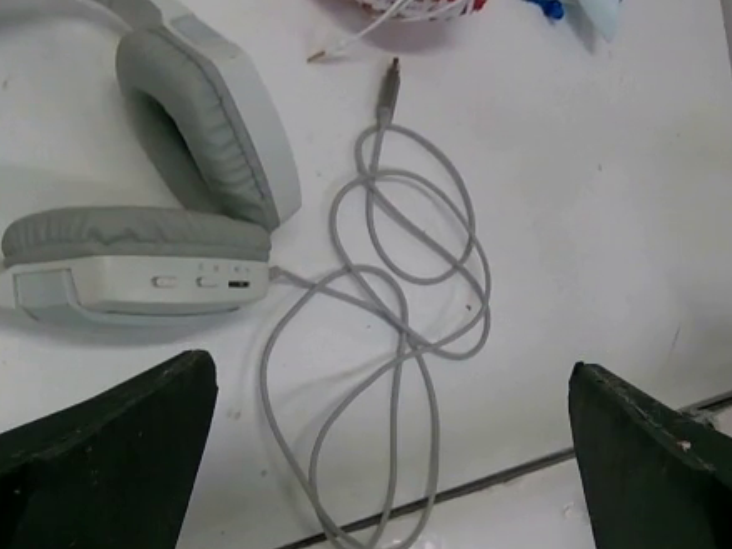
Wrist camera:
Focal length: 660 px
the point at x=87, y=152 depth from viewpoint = 0.366 meters.
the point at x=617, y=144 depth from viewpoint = 0.643 meters.
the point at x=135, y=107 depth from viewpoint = 0.383 meters.
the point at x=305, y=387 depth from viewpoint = 0.418 meters.
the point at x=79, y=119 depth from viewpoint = 0.367 meters.
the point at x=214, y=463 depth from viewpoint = 0.379 meters.
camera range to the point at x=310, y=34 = 0.457 meters.
